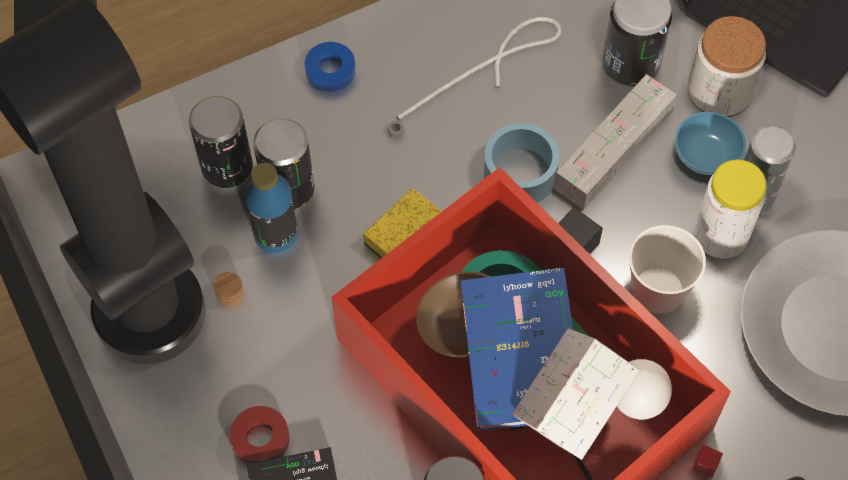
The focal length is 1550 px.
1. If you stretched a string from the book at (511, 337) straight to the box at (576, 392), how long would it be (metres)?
Approx. 0.14 metres
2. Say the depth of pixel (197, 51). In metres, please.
Approx. 2.85 metres
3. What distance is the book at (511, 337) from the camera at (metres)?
Approx. 1.76 metres
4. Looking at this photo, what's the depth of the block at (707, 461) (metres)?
Approx. 1.78 metres
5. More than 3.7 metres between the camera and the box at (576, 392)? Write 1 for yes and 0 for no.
0
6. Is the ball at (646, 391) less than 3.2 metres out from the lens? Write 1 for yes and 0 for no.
1
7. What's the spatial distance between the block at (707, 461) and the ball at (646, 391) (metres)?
Approx. 0.15 metres
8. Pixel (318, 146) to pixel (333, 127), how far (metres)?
Approx. 0.03 metres
